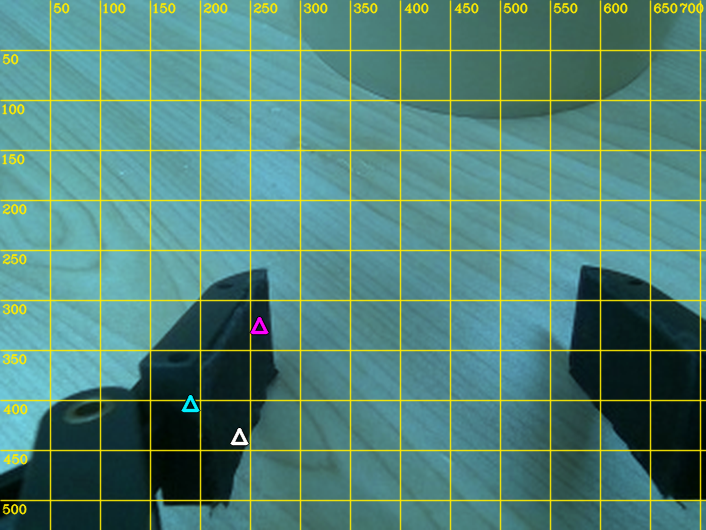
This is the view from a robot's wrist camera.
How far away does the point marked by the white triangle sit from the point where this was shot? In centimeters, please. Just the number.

7.4

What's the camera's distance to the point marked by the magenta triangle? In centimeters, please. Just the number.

8.4

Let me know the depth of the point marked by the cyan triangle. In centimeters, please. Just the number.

6.2

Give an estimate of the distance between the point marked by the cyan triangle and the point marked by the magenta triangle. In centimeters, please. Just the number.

2.4

